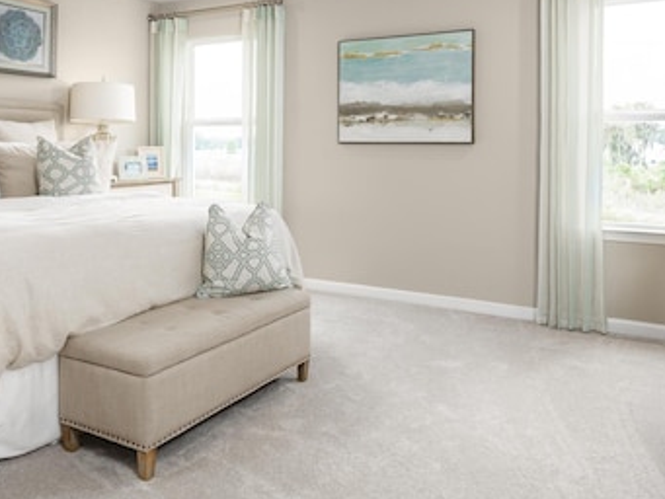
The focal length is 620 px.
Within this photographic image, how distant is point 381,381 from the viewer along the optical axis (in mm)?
3134

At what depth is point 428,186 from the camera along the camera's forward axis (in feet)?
14.8

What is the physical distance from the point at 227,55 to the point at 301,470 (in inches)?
160

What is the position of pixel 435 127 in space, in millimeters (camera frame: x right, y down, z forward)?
(747, -884, 4409)

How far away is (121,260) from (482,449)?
5.29 feet

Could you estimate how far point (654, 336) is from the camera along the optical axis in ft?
12.7

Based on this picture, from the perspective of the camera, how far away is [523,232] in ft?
13.8

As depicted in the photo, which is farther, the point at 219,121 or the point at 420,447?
the point at 219,121

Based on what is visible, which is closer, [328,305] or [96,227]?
[96,227]

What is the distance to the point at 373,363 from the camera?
11.1 feet

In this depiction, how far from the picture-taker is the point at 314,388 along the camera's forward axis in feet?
9.92

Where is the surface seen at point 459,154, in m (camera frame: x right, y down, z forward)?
(0.90, -0.68, 4.37)

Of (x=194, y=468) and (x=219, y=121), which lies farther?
(x=219, y=121)

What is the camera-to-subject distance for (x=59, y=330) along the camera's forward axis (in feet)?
7.55

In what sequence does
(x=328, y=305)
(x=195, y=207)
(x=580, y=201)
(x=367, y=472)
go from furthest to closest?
(x=328, y=305) → (x=580, y=201) → (x=195, y=207) → (x=367, y=472)

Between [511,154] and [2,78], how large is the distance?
3653mm

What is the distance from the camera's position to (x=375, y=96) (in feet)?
15.2

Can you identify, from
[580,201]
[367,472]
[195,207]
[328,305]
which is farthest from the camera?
[328,305]

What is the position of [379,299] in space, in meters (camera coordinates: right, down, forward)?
(0.36, 0.37, 4.77)

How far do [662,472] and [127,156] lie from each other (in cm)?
451

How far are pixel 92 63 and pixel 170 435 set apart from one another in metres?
3.83

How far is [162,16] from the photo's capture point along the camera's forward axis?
5.45 metres

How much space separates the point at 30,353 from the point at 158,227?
79cm
